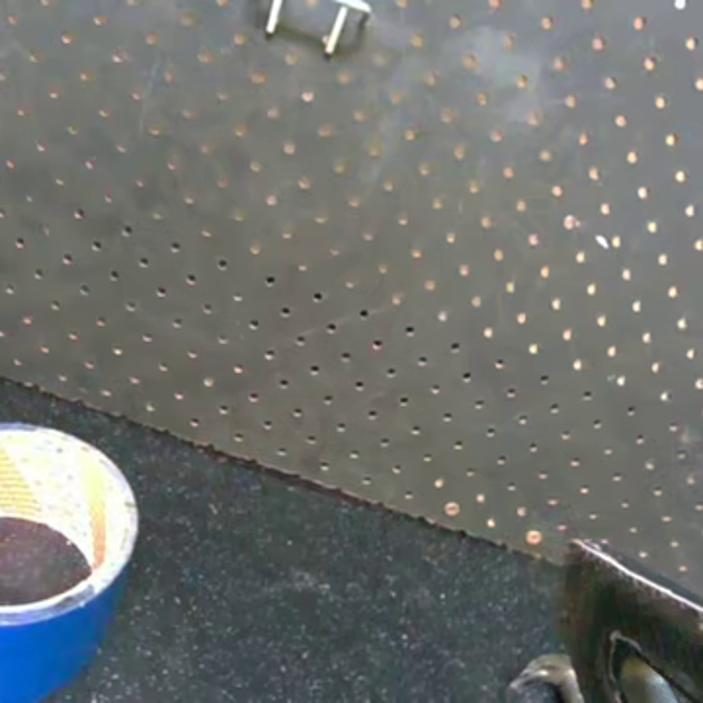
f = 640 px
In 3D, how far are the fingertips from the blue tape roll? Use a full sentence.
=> The Euclidean distance from the gripper fingertips to the blue tape roll is 13.6 centimetres.
